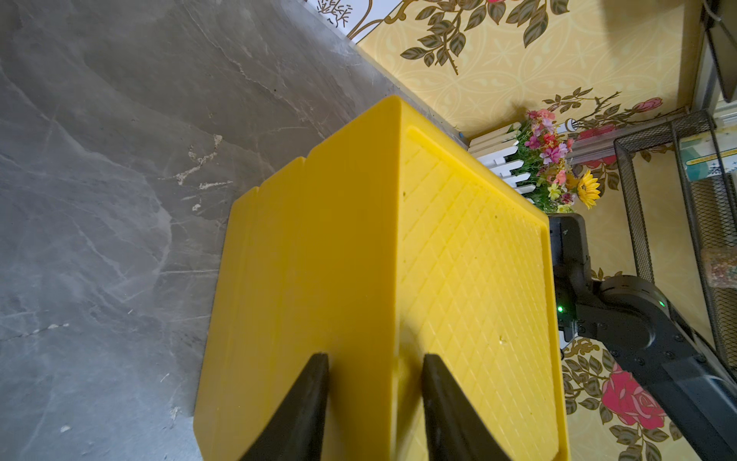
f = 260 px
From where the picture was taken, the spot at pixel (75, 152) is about nineteen centimetres away.
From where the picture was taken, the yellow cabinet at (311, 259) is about twelve centimetres away.
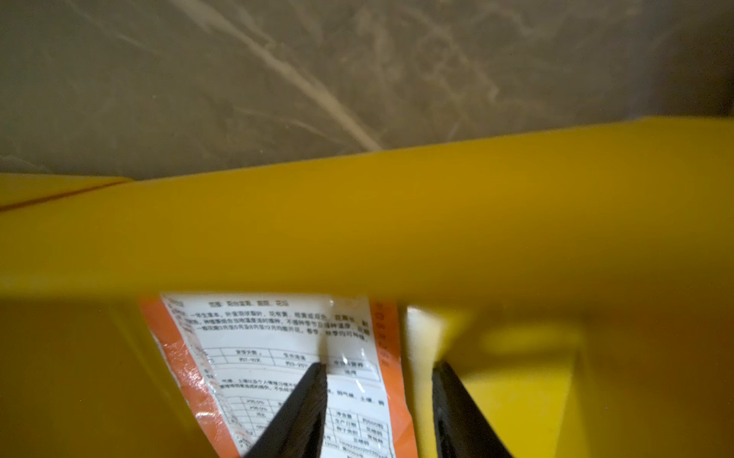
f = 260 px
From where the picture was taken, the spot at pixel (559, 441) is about ten centimetres away.
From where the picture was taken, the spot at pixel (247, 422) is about thirteen centimetres away.
